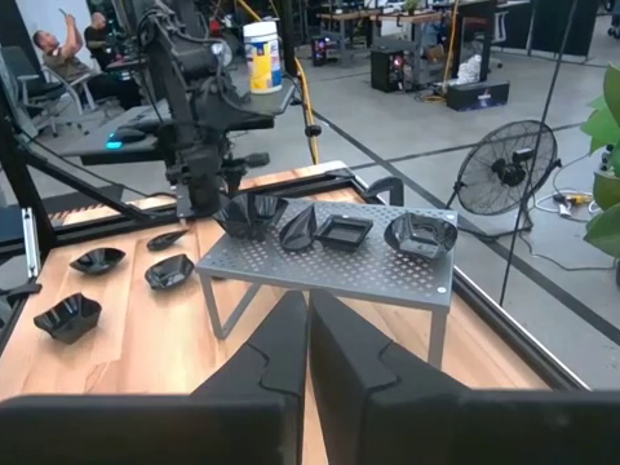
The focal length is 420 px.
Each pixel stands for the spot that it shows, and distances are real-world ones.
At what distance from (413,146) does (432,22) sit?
2.120m

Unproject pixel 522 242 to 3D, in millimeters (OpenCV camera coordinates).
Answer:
(1111, 51, 2333)

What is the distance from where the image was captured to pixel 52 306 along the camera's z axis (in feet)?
2.342

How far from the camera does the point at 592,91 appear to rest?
441.5cm

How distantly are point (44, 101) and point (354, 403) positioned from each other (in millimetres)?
6033

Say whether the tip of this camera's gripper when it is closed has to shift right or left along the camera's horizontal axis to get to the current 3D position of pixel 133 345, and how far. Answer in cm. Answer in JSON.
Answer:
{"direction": "left", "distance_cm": 27.0}

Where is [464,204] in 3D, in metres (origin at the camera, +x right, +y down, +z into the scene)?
(0.805, -0.146, 2.311)

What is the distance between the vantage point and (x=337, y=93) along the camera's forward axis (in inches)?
206.56

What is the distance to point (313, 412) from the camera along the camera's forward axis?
1.658 feet

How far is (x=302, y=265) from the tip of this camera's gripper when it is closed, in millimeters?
427

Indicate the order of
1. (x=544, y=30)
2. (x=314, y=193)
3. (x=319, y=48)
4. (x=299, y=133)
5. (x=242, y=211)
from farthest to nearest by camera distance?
(x=319, y=48) > (x=544, y=30) > (x=299, y=133) > (x=314, y=193) > (x=242, y=211)

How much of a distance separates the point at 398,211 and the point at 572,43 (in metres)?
6.080

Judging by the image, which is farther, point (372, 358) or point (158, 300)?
point (158, 300)

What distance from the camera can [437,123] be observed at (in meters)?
4.018

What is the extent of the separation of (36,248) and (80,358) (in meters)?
0.358

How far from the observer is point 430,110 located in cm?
435.1

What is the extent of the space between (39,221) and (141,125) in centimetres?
60.3

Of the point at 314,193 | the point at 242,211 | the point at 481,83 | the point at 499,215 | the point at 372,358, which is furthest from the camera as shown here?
the point at 481,83

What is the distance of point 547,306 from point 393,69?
385.7 cm

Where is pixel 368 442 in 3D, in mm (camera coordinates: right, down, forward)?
(8, 31, 62)

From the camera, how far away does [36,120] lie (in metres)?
4.900

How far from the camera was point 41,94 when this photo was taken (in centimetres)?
487.1

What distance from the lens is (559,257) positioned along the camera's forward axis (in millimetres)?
2188

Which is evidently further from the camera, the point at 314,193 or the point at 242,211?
the point at 314,193

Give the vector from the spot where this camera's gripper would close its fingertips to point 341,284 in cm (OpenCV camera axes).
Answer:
(3.6, 4.2, 39.1)

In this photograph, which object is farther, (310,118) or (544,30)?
(544,30)

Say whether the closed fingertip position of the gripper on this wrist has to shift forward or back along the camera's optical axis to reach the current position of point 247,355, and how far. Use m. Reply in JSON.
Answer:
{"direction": "back", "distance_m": 0.043}
